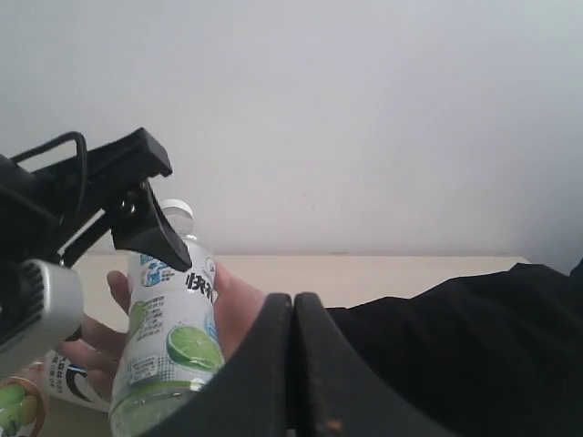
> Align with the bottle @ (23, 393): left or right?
Left.
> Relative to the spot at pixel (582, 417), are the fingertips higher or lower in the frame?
Higher.
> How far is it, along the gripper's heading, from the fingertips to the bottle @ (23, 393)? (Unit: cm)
17.1 centimeters.
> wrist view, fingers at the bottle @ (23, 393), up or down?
Down.
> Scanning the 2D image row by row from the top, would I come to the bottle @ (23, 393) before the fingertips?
No.
